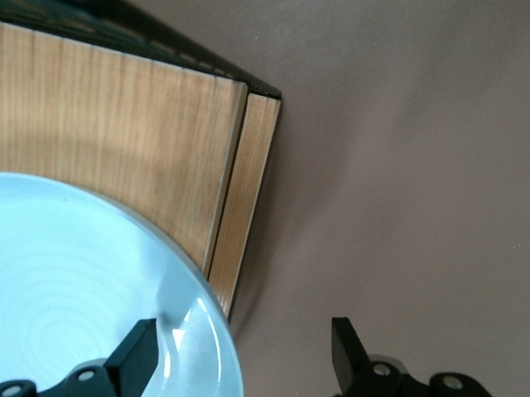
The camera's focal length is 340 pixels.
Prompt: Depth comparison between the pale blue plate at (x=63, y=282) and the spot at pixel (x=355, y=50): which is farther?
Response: The spot at pixel (x=355, y=50), it's more distant.

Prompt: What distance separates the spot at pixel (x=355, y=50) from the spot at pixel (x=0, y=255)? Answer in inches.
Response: Roughly 10.3 inches in a straight line.

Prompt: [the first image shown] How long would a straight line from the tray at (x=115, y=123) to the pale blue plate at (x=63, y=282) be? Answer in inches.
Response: Close to 3.2 inches.

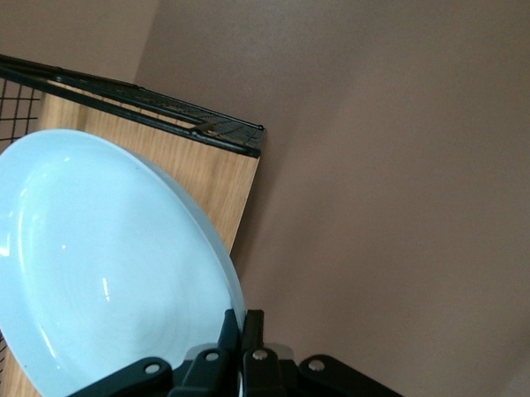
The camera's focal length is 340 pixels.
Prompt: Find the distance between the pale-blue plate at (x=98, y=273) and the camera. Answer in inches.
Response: It's about 7.2 inches away.

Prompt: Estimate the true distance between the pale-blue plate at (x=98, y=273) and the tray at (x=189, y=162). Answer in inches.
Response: Straight line: 3.6 inches.

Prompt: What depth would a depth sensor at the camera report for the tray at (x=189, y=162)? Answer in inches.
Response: Somewhere near 9.3 inches.

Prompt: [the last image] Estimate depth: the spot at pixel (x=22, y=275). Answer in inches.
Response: Looks like 8.1 inches.

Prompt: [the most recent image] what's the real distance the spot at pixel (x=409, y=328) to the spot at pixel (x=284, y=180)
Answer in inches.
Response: Roughly 10.4 inches in a straight line.

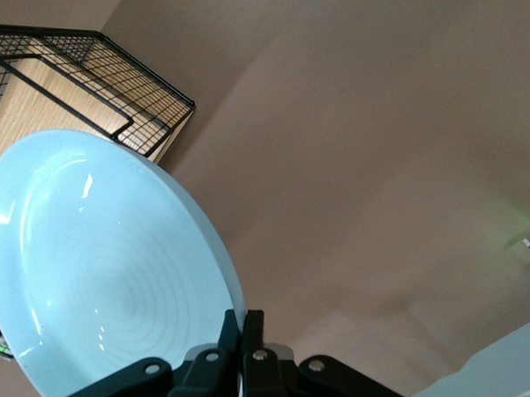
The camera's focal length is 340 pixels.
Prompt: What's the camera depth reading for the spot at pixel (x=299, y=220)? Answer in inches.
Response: I'd estimate 23.3 inches.

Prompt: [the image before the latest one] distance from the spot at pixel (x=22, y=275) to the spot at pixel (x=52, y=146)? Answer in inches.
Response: About 3.7 inches.

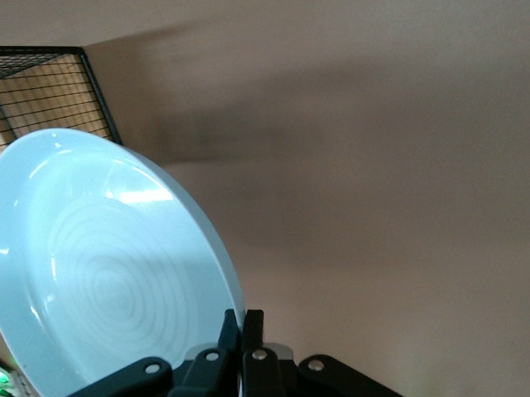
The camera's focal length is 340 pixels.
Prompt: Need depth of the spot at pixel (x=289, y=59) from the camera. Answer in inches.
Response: I'd estimate 15.4 inches.

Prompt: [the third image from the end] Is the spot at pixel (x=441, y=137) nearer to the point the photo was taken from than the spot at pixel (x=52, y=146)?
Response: No.

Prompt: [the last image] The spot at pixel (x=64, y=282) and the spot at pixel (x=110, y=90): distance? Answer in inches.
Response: About 14.2 inches apart.

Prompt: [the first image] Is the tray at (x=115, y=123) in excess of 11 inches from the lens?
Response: No.

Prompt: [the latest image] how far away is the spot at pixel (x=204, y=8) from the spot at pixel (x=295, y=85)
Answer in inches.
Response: Just about 5.4 inches.

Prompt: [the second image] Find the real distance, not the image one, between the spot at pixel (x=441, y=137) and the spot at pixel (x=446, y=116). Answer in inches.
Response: Just about 0.9 inches.

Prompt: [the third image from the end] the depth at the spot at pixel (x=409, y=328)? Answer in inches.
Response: About 17.7 inches from the camera.

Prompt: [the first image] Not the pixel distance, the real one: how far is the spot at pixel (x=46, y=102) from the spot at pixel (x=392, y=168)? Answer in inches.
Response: They're about 9.5 inches apart.

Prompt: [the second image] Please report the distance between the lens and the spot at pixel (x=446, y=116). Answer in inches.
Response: Estimated at 15.0 inches.

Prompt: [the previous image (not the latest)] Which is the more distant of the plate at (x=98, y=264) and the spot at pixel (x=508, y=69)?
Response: The spot at pixel (x=508, y=69), by depth.

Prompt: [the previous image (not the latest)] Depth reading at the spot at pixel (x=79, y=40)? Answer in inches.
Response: Around 15.7 inches.

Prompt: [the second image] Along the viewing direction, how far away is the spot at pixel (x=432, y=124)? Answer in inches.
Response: Close to 15.1 inches.

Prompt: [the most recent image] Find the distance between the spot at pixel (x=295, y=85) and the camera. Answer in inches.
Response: Around 15.8 inches.

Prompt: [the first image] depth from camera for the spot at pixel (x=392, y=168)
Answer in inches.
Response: About 11.1 inches.

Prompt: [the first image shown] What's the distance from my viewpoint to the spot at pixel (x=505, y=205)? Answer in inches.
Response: Maybe 10.9 inches.

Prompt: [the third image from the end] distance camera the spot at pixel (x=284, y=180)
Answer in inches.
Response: 15.8 inches.

